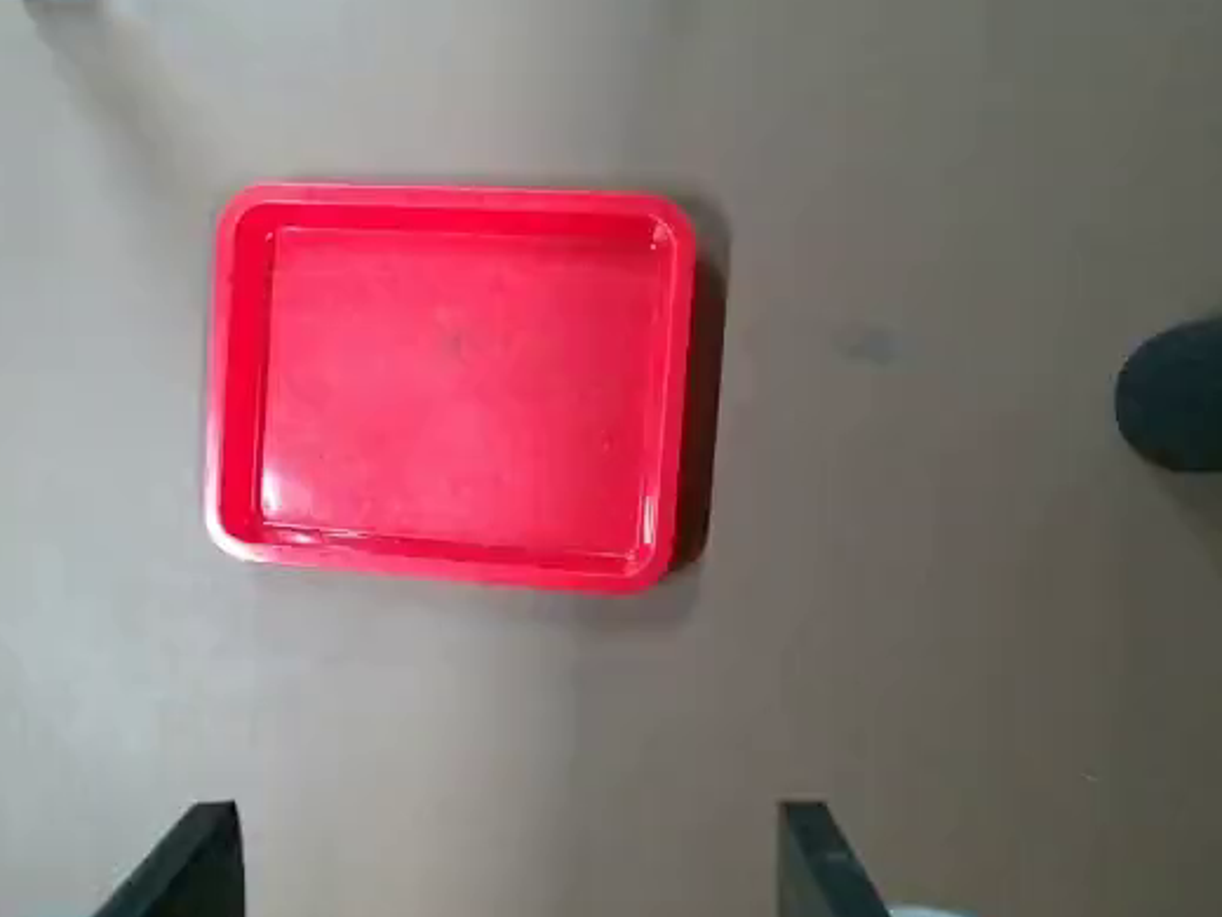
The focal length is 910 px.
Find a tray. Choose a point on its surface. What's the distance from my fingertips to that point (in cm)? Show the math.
Where the fingertips would meet: pixel (517, 809), depth ≈ 15.6 cm
Tray: pixel (454, 382), depth ≈ 64.6 cm
Ahead = object depth - fingertip depth = 64.6 - 15.6 = 49.0 cm
Right of the fingertips ≈ -7.1 cm
Down from the fingertips ≈ -13.2 cm
Total distance = √(ahead² + right² + down²) = √(49.0² + (-7.1)² + (-13.2)²) = 51.2 cm
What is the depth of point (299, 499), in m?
0.67
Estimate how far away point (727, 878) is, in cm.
63.5
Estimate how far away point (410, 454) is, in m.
0.65
